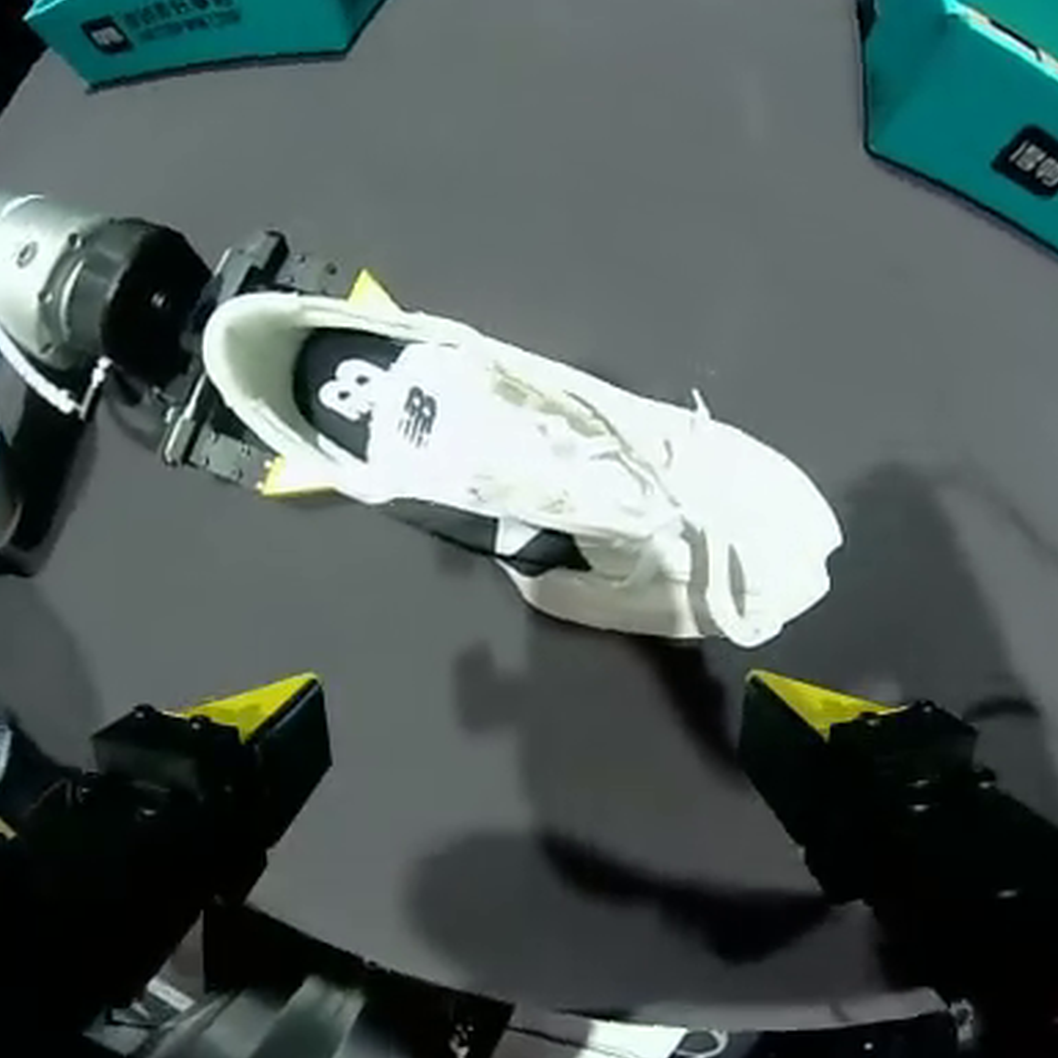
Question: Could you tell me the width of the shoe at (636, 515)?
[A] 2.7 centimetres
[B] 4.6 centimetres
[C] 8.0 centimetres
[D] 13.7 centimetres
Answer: [C]

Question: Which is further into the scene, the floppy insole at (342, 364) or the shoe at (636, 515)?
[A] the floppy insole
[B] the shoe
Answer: [A]

